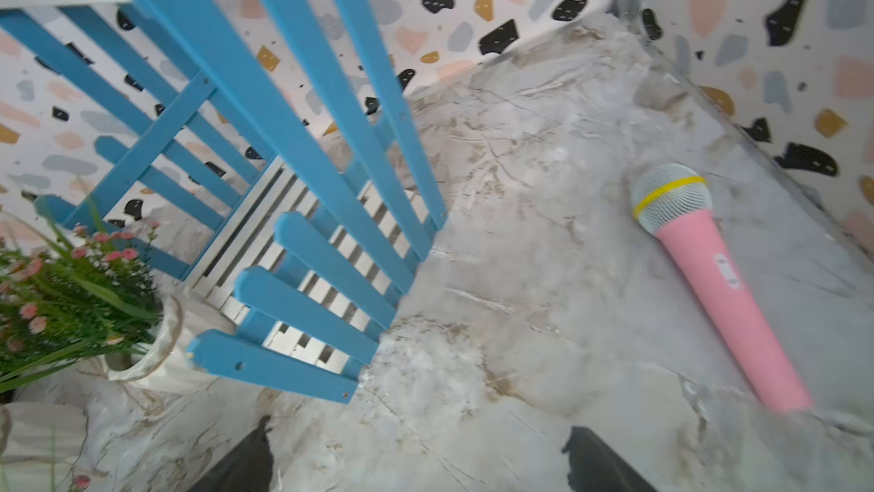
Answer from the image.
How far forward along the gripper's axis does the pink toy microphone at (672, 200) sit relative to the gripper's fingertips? 18.1cm
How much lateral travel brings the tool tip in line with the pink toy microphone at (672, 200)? 19.0cm right
